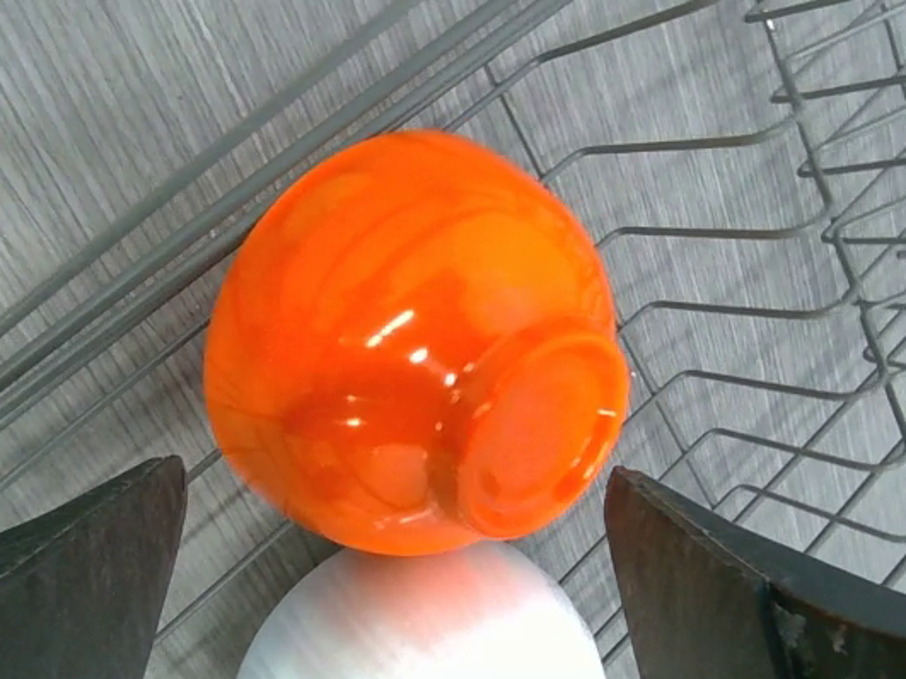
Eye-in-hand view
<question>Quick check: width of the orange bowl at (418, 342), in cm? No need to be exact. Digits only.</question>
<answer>10</answer>
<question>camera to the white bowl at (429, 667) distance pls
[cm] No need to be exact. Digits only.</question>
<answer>18</answer>
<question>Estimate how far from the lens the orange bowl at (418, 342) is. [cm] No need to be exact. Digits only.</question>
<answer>15</answer>
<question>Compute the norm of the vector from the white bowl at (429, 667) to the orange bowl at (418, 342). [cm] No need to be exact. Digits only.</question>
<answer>9</answer>
